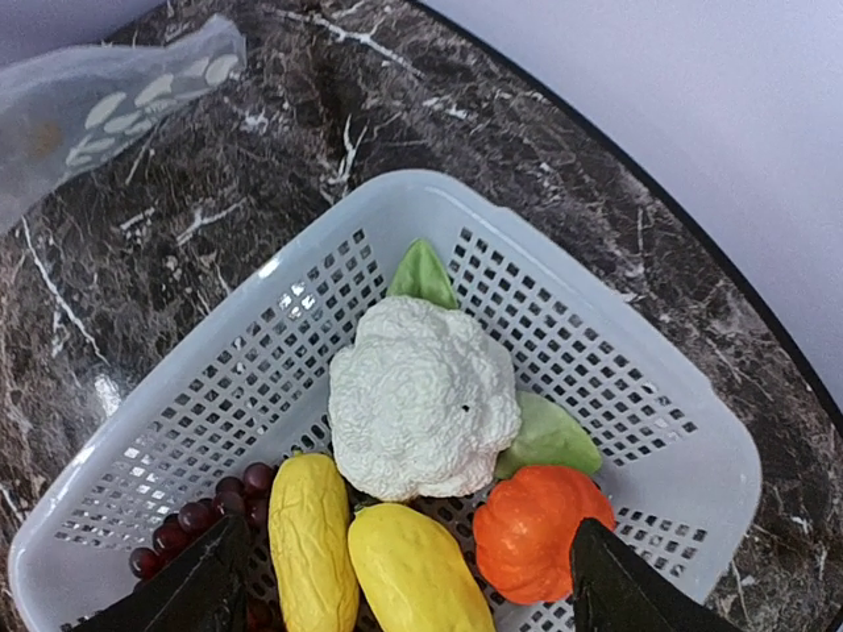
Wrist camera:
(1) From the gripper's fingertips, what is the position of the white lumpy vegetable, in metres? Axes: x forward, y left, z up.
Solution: (0.117, -0.006, 0.009)
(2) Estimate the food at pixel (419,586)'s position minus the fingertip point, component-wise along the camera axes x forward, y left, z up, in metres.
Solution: (0.106, -0.005, -0.084)
